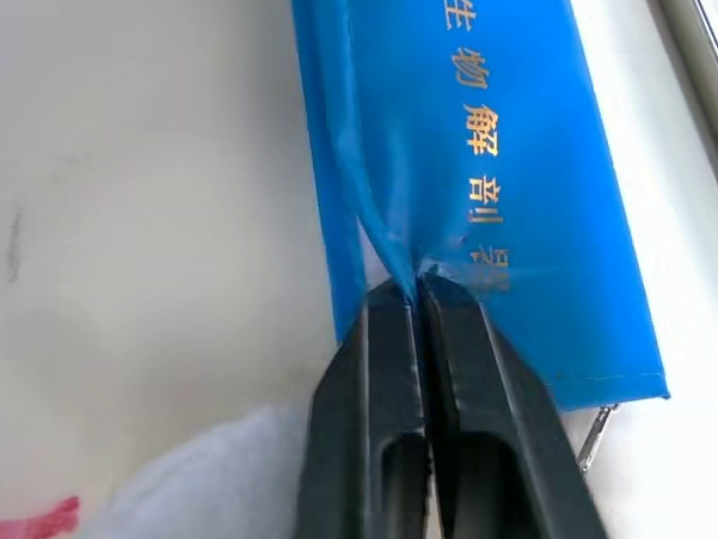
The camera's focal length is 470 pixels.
(1) From the camera's point of view, which is nearer: the point at column 713, row 146 or the point at column 339, row 318?
A. the point at column 339, row 318 B. the point at column 713, row 146
Solution: A
(2) need distance the point at column 713, row 146 to the point at column 36, row 237
A. 83 millimeters B. 381 millimeters C. 138 millimeters D. 229 millimeters
Solution: D
(3) Work out how far the point at column 632, row 42 is from the point at column 339, row 318.
A. 39 millimeters B. 171 millimeters C. 82 millimeters D. 19 millimeters
Solution: B
(4) Which is further off, the point at column 632, row 42 or the point at column 522, row 146?
A. the point at column 632, row 42 B. the point at column 522, row 146
Solution: A
(5) For this image, determine the depth of the point at column 23, row 304.
A. 161 millimeters B. 334 millimeters C. 77 millimeters D. 37 millimeters
Solution: C
(6) Estimate the real-world distance between the point at column 705, row 173 and the point at column 522, row 146.
A. 231 millimeters B. 108 millimeters
Solution: B
